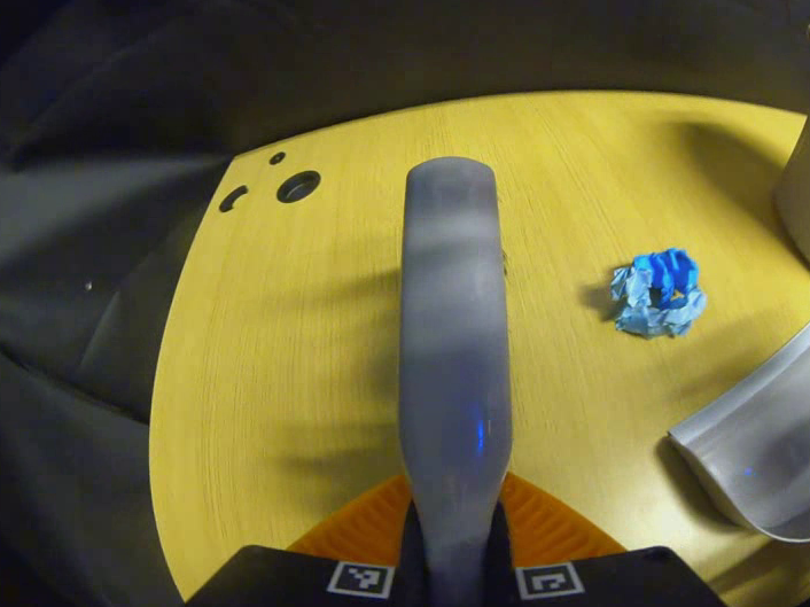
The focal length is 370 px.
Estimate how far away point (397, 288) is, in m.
0.268
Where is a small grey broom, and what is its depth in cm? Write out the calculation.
Position in the image: (451, 324)
Edges: (399, 435), (511, 435)
Apparent span = 511 - 399 = 112 px
Physical span ~ 3.4 cm
Depth = focal length * physical span / apparent span = 370 * 3.4 / 112 = 11.2 cm
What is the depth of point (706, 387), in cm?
20.5
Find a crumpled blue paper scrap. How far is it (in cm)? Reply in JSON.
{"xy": [657, 294], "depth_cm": 22.3}
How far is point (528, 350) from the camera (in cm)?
23.5
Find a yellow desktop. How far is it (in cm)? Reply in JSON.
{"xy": [277, 370], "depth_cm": 24.5}
